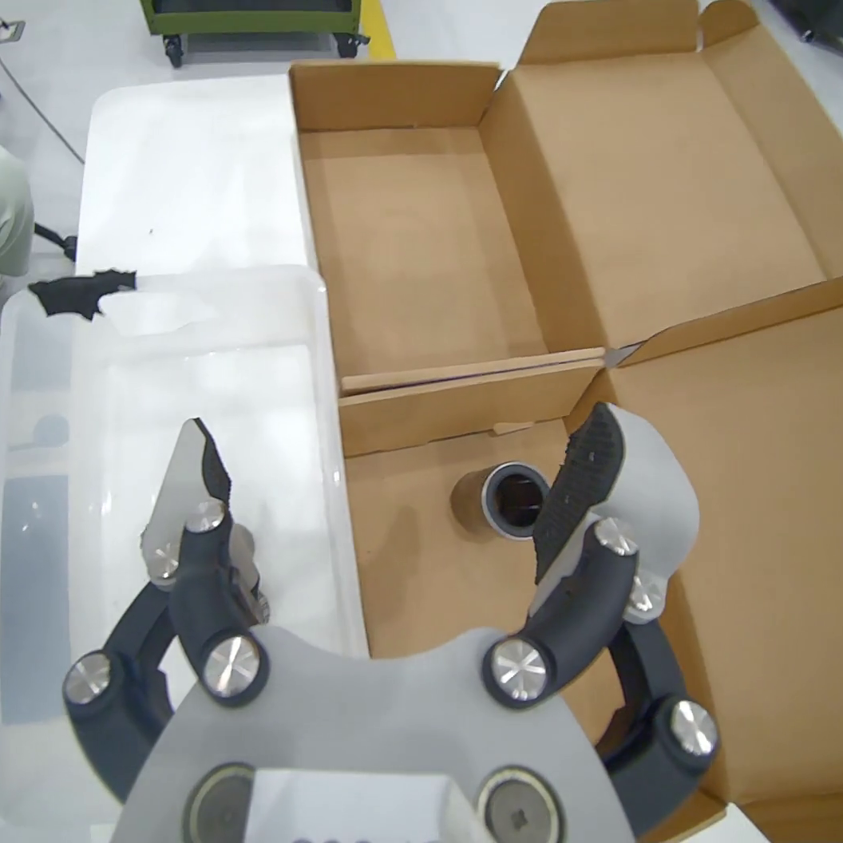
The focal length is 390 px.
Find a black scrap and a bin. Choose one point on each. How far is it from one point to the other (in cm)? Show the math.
Black scrap: at (81, 291), depth ~ 23.0 cm
Bin: at (156, 384), depth ~ 31.3 cm
Difference across the image ~ 5.3 cm
Depth difference = 31.3 - 23.0 = 8.3 cm
Distance = sqrt(difference across the image**2 + depth difference**2) = sqrt(5.3**2 + 8.3**2) = 9.8 cm
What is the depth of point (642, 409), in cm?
26.9
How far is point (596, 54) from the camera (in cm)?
34.2
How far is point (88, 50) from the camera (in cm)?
111.0
